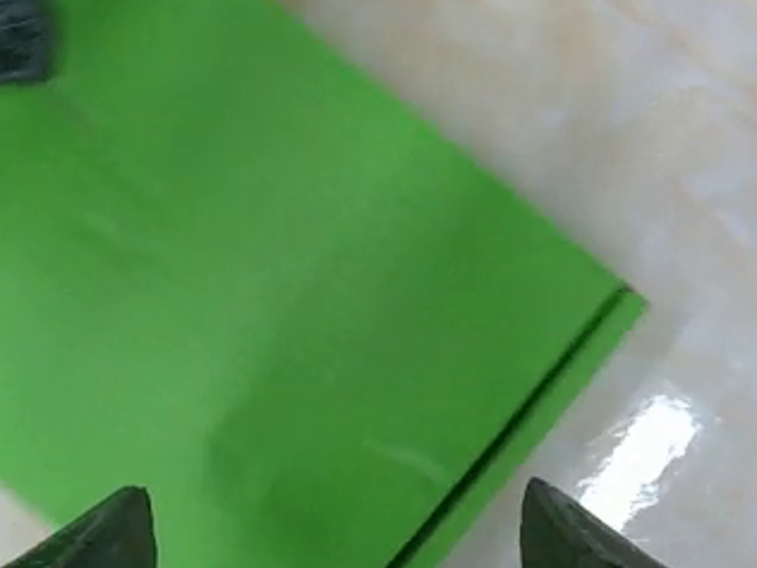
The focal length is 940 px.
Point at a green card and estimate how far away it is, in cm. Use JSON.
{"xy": [195, 267], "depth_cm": 17.8}
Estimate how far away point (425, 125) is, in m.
0.174
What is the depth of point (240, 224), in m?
0.177
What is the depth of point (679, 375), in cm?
19.4
